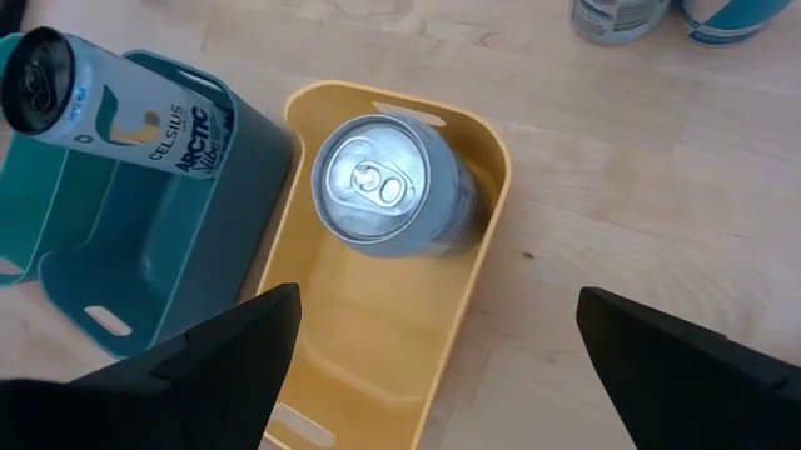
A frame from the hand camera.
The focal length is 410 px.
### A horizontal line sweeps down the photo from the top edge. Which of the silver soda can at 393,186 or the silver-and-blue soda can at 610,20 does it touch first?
The silver-and-blue soda can

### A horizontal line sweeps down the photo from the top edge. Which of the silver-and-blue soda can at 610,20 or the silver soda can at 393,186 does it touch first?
The silver-and-blue soda can

